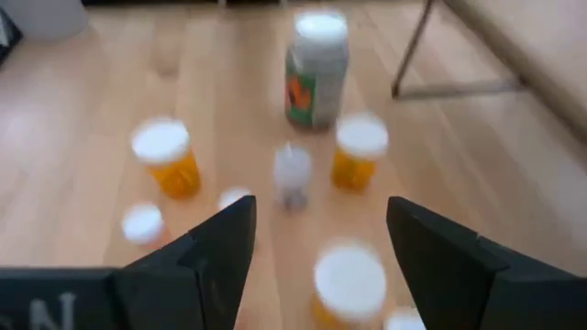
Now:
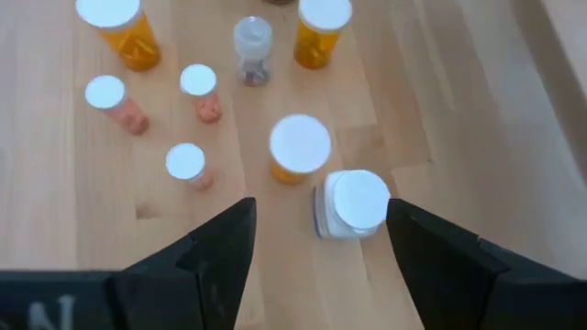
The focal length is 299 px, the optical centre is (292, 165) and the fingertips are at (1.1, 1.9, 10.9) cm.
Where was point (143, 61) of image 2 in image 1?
[183, 191]
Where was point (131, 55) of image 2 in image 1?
[173, 185]
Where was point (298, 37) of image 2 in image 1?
[335, 163]
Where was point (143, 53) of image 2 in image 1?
[184, 184]
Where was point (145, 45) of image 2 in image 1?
[187, 176]
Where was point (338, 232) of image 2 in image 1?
out of view
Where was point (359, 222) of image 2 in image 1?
out of view
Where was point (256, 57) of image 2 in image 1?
[294, 184]
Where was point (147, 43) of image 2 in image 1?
[189, 174]
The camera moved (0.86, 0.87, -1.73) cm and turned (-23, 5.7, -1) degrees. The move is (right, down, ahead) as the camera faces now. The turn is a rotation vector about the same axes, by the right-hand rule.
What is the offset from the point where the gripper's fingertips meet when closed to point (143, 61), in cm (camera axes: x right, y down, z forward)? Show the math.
Match in image 1: (183, 191)
Lens distortion: small
With the camera's turn undone = (183, 191) rotated by (23, -5.7, 1) degrees = (142, 64)
Parallax in y = 64 - 61 = 3 px, too small to triangulate
Depth ~ 27.2 cm
Right of the camera ~ -13.7 cm
Down from the camera ~ -9.6 cm
From the fingertips = (right, down, depth) - fingertips = (-13.7, -9.6, 27.2) - (1.1, 1.9, 10.9) = (-14.8, -11.5, 16.3) cm
Would the fingertips close on that exact spot? no
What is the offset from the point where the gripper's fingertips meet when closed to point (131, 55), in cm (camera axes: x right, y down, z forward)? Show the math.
Match in image 1: (173, 185)
Lens distortion: small
With the camera's turn undone = (173, 185) rotated by (23, -5.7, 1) degrees = (129, 56)
Parallax in x = 129 - 131 = -2 px, too small to triangulate
Depth ~ 26.0 cm
Right of the camera ~ -14.2 cm
Down from the camera ~ -9.7 cm
From the fingertips = (right, down, depth) - fingertips = (-14.2, -9.7, 26.0) - (1.1, 1.9, 10.9) = (-15.3, -11.6, 15.1) cm
Would the fingertips close on that exact spot? no
